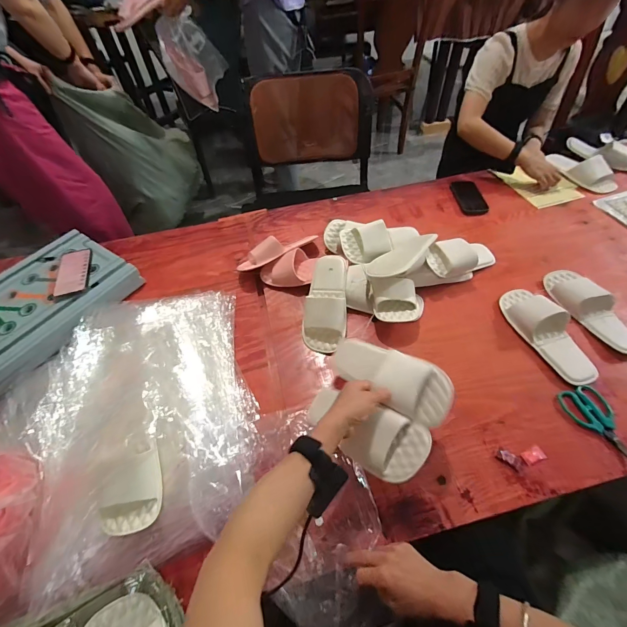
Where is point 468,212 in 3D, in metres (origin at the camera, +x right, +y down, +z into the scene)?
(0.444, -0.289, 0.917)

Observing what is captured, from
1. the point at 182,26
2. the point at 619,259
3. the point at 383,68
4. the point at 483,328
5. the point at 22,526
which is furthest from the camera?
the point at 383,68

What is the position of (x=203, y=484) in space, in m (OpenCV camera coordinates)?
(-0.179, 0.278, 0.518)

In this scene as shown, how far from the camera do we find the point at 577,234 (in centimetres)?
82.2

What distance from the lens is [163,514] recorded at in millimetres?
521

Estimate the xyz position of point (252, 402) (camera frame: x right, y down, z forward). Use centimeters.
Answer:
(-12.1, 17.8, 63.9)

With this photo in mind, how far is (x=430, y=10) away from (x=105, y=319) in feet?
6.15

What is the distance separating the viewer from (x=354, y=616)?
1.405ft

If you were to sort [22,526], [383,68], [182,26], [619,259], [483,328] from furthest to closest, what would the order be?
[383,68] → [182,26] → [619,259] → [483,328] → [22,526]

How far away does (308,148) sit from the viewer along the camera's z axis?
74.88 inches

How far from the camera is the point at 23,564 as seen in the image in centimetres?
45.2

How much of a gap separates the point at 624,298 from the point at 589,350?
18.7 centimetres

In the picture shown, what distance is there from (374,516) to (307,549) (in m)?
0.12

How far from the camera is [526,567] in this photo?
600 millimetres

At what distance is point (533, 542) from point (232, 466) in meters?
0.72

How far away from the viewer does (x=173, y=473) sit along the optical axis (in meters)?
0.55

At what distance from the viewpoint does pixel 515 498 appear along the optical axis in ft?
1.70

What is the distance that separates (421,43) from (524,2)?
52.4 centimetres

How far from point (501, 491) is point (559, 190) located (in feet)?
2.81

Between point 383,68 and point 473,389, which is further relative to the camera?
point 383,68

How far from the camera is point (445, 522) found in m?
0.51

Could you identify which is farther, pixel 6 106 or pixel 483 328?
pixel 6 106
